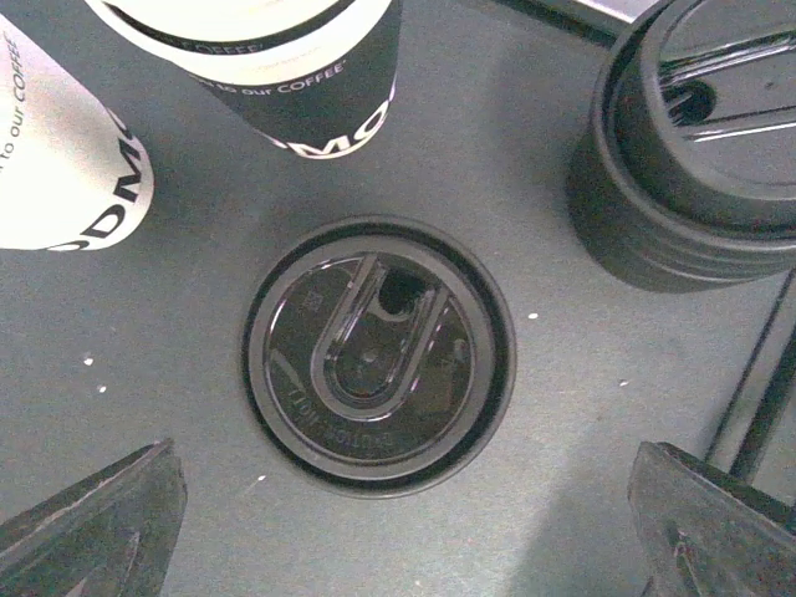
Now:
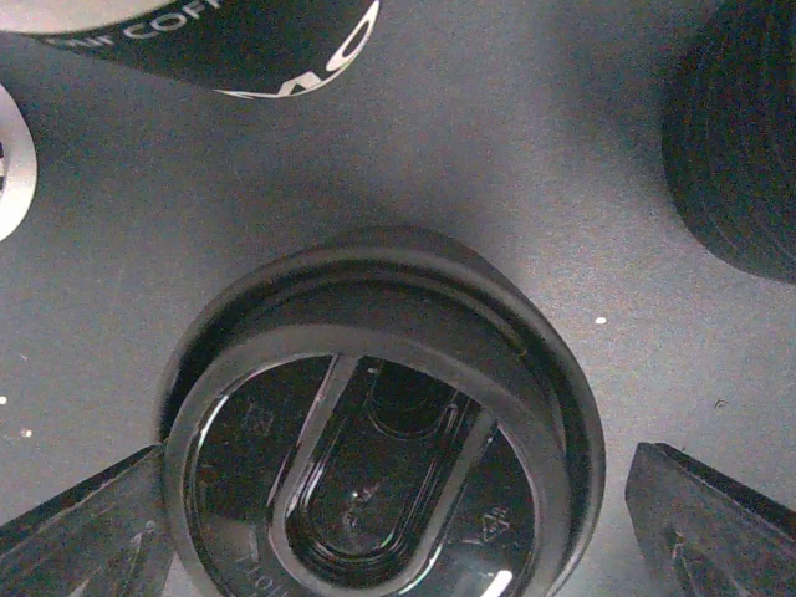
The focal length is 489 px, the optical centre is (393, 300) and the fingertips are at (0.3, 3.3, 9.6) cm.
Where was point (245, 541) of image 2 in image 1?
[296, 380]
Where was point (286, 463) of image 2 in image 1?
[328, 326]
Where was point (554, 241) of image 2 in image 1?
[497, 258]
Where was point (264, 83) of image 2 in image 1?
[319, 138]
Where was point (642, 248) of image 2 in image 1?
[557, 265]
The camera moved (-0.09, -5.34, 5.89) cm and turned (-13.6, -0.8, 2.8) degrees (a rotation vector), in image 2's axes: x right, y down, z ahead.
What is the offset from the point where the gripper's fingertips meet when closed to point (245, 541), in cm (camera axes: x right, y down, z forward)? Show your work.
Match in image 1: (296, 380)
Lens distortion: small
Corrected for the turn = (296, 380) rotated by (13.6, 0.8, -2.8) degrees = (305, 268)
Shift in y = 268 − 541 = -273 px
Pixels from centre = 268 − 300 = -32 px
Depth = (focal length × move down − pixels from centre × move ahead) / shift = (489 × (-5.34) − (-32) × 5.89) / (-273) = (-2611.26 − (-188.48)) / (-273) = -2422.78 / (-273) = 8.9 cm
Right of the camera = (x − centre x) × depth / focal length = (245 − 393) × 8.9 / 489 = -2.7 cm
Down from the camera = (y − centre y) × depth / focal length = (541 − 300) × 8.9 / 489 = 4.4 cm
Offset = (right, down, depth) − fingertips = (-2.7, 4.4, 8.9) − (0.3, 3.3, 9.6) = (-3.0, 1.1, -0.7) cm
Between the fingers? maybe
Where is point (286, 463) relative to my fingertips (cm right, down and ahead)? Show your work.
Match in image 1: (328, 326)
Lens distortion: small
Corrected for the turn = (328, 326) rotated by (13.6, 0.8, -2.8) degrees = (333, 212)
Shift in y = 212 − 463 = -251 px
Pixels from centre = 212 − 300 = -88 px
Depth = (focal length × move down − pixels from centre × move ahead) / shift = (489 × (-5.34) − (-88) × 5.89) / (-251) = (-2611.26 − (-518.32)) / (-251) = -2092.94 / (-251) = 8.3 cm
Right of the camera = (x − centre x) × depth / focal length = (286 − 393) × 8.3 / 489 = -1.8 cm
Down from the camera = (y − centre y) × depth / focal length = (463 − 300) × 8.3 / 489 = 2.8 cm
Offset = (right, down, depth) − fingertips = (-1.8, 2.8, 8.3) − (0.3, 3.3, 9.6) = (-2.1, -0.5, -1.3) cm
Between the fingers? maybe
